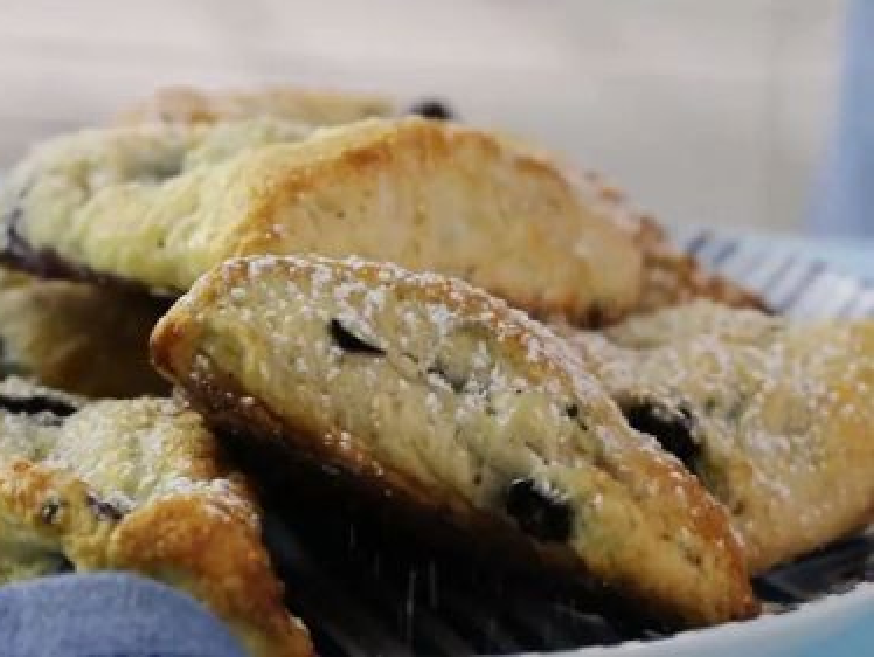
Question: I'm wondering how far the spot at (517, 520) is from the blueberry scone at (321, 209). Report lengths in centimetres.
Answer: approx. 6.7 centimetres

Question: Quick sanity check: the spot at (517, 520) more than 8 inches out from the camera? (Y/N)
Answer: Y

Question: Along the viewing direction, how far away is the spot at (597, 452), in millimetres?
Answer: approx. 363 millimetres

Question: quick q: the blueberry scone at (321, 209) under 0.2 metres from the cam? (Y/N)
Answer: N

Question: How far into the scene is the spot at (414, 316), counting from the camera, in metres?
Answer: approx. 0.364 metres

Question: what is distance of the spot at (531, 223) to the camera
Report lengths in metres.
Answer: approx. 0.433 metres

